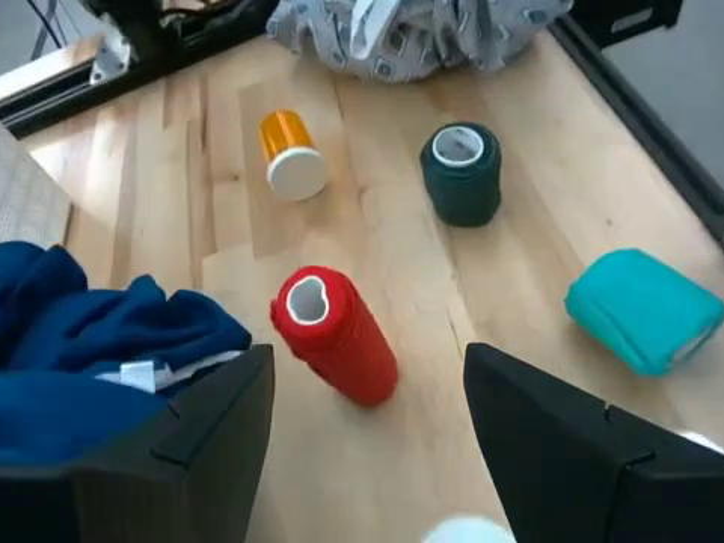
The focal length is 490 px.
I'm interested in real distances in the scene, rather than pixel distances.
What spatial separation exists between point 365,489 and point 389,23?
0.30 meters

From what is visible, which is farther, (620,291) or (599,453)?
(620,291)

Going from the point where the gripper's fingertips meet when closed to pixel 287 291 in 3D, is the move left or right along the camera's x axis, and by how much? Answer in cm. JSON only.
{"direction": "left", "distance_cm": 3.5}

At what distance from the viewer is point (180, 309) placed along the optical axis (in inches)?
11.21

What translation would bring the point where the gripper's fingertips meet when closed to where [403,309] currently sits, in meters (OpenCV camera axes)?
(0.023, 0.004, 0.202)

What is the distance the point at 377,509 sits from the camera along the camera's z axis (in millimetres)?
255

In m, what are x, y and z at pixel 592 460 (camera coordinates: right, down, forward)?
(0.030, 0.025, 0.065)

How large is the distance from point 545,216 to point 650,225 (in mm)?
58

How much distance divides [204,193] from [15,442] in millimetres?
300

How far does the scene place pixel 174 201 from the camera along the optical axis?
429 mm

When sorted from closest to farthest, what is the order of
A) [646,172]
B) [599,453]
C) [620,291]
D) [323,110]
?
[599,453], [620,291], [646,172], [323,110]

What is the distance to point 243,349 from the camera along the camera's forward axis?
29.6cm

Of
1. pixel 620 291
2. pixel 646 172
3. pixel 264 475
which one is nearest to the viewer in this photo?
pixel 620 291

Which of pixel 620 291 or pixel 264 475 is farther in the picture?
pixel 264 475

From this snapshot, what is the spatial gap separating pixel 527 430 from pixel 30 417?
158 millimetres

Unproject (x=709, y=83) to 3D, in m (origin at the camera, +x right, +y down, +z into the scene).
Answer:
(0.949, -0.514, 1.397)

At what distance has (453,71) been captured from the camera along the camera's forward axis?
1.371 ft

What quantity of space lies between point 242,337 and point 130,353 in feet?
0.21

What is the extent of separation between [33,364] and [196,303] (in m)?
0.09

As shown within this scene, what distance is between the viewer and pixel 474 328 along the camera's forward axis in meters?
0.29

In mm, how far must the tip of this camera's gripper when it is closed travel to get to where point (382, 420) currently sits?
181

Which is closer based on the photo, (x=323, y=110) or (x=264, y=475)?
(x=264, y=475)

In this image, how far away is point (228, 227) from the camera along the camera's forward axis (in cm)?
39.2

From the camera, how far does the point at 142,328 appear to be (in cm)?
26.3

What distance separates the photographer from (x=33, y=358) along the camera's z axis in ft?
0.82

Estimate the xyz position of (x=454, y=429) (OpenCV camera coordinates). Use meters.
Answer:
(0.050, 0.085, 0.266)

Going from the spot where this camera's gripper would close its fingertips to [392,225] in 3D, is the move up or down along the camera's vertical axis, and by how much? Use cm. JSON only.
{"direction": "up", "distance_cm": 5.3}
